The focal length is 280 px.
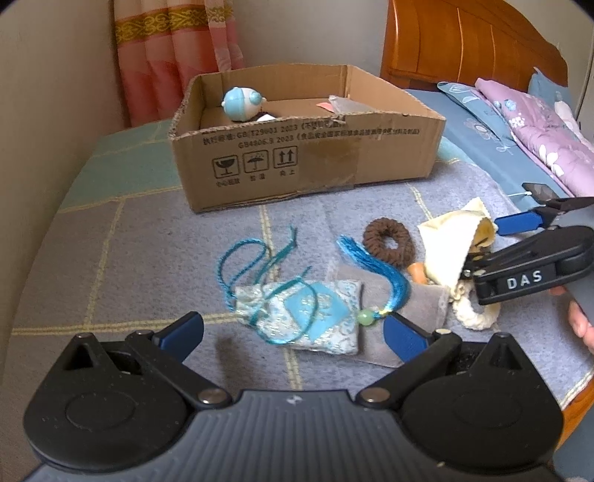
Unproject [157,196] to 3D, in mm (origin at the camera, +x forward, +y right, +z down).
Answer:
(252, -139, -53)

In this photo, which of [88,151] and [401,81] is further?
[401,81]

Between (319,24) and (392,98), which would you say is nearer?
(392,98)

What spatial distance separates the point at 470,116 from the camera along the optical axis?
78.4 centimetres

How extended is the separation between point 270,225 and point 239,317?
0.308 feet

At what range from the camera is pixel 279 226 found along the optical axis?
225mm

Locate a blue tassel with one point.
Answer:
[375, 267]

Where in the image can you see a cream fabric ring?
(475, 315)

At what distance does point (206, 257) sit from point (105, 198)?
0.167 meters

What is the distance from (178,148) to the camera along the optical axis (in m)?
0.182

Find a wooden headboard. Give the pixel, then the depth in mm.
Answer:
(464, 45), 795 mm

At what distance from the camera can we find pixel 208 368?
0.487 ft

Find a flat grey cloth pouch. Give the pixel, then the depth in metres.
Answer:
[411, 302], 0.155 metres

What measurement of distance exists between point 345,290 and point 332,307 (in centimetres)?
1.4

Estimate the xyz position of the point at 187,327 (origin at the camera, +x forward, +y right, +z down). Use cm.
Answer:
(11.6, -4.9, 3.6)

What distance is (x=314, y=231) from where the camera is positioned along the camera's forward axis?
0.222 meters

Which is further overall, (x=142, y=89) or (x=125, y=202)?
(x=142, y=89)

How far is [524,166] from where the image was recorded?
0.582m

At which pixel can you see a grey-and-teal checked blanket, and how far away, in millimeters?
(111, 237), 215 millimeters

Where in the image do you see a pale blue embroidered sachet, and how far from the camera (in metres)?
(319, 317), 0.143 metres

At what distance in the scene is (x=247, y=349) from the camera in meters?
0.158

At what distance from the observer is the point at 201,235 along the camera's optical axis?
21.8 centimetres

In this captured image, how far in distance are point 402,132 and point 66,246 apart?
34.1cm
